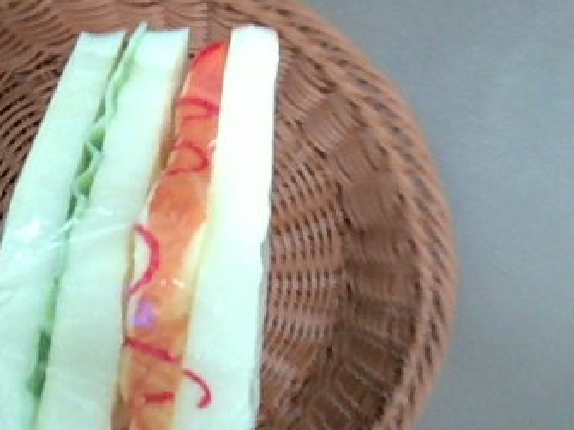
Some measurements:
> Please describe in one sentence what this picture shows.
The picture shows a sandwich with white bread and green and orange-red fillings, resting in a brown woven basket on a grey surface.
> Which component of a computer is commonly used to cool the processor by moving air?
A fan
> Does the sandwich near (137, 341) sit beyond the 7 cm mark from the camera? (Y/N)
Y
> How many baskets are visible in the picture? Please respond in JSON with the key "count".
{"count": 1}
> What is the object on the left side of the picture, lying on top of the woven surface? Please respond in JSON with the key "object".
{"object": "sandwich"}
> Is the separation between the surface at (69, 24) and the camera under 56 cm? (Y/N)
Y
